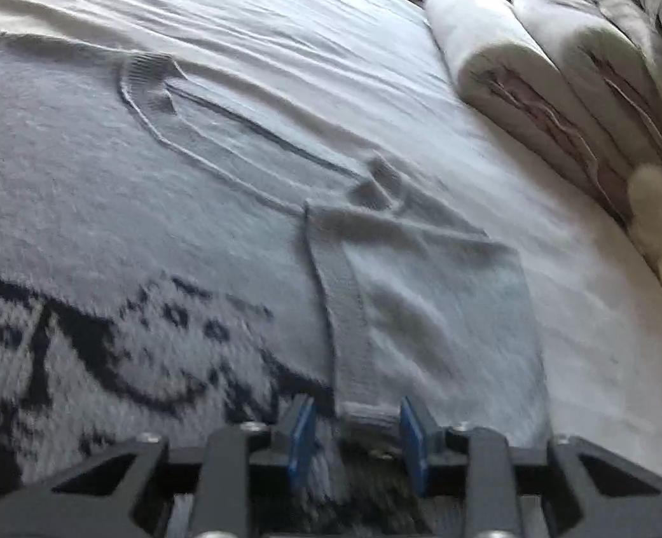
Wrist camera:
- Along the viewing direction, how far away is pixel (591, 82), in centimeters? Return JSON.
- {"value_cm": 54.0}
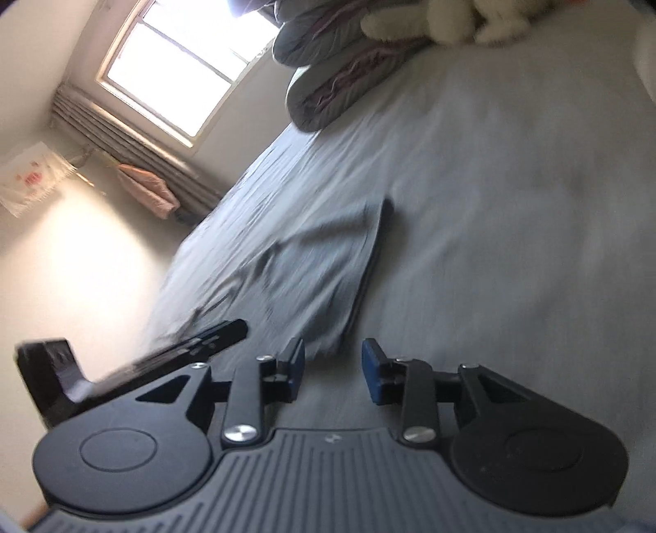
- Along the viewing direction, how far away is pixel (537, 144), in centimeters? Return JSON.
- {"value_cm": 14.0}
